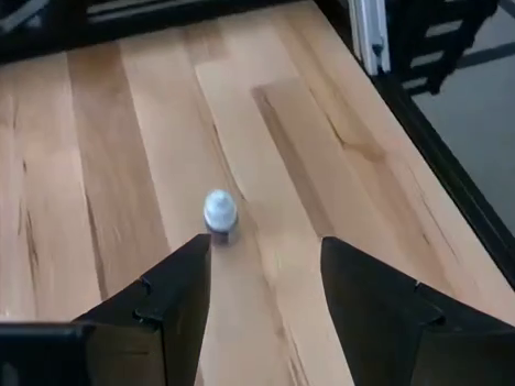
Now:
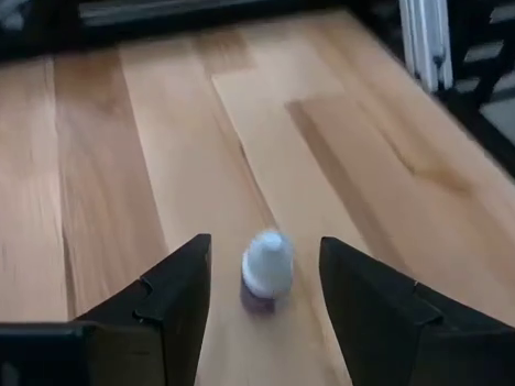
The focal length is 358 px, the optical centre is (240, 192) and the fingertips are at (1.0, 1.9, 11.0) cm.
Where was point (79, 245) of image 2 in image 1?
[98, 202]
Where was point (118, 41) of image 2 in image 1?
[118, 38]
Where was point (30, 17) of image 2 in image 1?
[47, 19]
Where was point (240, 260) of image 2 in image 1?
[202, 209]
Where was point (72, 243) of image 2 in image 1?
[92, 200]
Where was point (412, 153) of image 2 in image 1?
[346, 129]
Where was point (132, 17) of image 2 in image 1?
[130, 14]
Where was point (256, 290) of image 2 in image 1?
[214, 226]
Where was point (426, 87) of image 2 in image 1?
[367, 71]
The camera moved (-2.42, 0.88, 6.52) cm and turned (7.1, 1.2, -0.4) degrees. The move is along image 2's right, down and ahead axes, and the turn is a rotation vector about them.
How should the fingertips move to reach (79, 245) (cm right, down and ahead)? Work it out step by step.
In image 1: (98, 202)
Lens distortion: small
With the camera's turn undone = (98, 202) rotated by (-7.1, -1.2, 0.4) degrees = (87, 246)
Disparity in x = 87 - 79 = 8 px, too small to triangulate
Depth by eye ≈ 16.0 cm
Right of the camera = (x - centre x) · depth / focal length = (79 - 240) · 16.0 / 358 = -7.2 cm
Down from the camera = (y - centre y) · depth / focal length = (245 - 192) · 16.0 / 358 = 2.4 cm
Offset = (right, down, depth) - fingertips = (-7.2, 2.4, 16.0) - (1.0, 1.9, 11.0) = (-8.2, 0.5, 5.0) cm
If I closed now, would that point be between the fingertips? no
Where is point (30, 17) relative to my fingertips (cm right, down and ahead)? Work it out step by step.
In image 1: (47, 19)
Lens distortion: small
With the camera's turn undone = (47, 19) rotated by (-7.1, -1.2, 0.4) degrees = (48, 68)
Disparity in y = 68 - 17 = 51 px
Pixels from centre = 68 - 192 = -124 px
Depth = (focal length · move down - pixels from centre · move ahead) / disparity = (358 · 0.88 - (-124) · 6.52) / 51 = (315.04 - (-808.48)) / 51 = 1123.52 / 51 = 22.0 cm
Right of the camera ≈ -13.1 cm
Down from the camera ≈ -11.0 cm
Offset = (right, down, depth) - fingertips = (-13.1, -11.0, 22.0) - (1.0, 1.9, 11.0) = (-14.1, -12.9, 11.0) cm
If I closed now, would that point be between the fingertips? no
